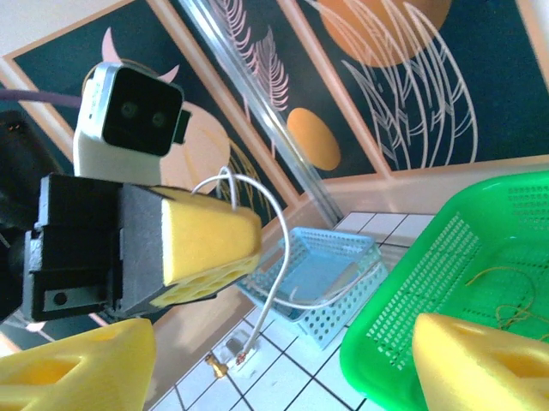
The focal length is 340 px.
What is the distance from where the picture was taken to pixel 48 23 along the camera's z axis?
0.684 metres

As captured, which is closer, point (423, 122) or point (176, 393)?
point (423, 122)

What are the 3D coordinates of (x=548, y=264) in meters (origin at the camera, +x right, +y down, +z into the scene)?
(0.360, 0.072, 0.440)

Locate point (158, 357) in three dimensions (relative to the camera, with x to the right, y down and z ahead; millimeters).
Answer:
(-272, 349, 790)

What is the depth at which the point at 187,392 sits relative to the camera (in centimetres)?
68.0

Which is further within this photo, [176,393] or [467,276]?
[176,393]

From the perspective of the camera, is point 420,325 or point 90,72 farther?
point 90,72

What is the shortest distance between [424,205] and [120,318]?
2.169 feet

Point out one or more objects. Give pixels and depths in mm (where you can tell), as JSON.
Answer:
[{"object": "light-blue basket", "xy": [343, 312], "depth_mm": 569}, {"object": "gold connector", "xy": [217, 368], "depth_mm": 657}, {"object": "green basket", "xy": [403, 291], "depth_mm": 447}, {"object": "yellowish-green cable", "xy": [500, 268]}]

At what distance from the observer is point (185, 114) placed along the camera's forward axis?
0.203m

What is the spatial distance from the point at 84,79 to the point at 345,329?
72.7 cm

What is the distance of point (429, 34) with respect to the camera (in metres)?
0.463

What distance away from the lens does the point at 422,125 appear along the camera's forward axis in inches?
22.45

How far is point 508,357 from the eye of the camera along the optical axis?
7.0cm

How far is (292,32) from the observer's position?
0.651 metres

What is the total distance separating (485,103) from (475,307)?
0.282 m

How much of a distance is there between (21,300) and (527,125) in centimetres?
58.2

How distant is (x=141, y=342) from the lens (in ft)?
0.271
